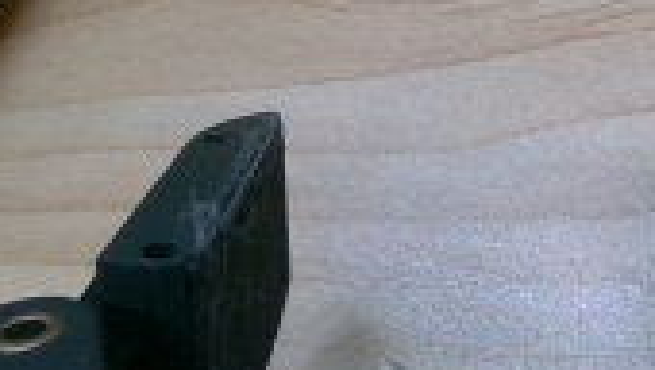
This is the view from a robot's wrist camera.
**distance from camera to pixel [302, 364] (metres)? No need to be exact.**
Approximately 0.12 m

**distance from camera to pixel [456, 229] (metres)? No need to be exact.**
Approximately 0.12 m

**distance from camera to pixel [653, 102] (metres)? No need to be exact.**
Approximately 0.12 m

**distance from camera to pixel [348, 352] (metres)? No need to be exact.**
Approximately 0.12 m

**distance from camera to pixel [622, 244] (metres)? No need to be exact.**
Approximately 0.11 m

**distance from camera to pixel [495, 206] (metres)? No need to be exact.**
Approximately 0.12 m

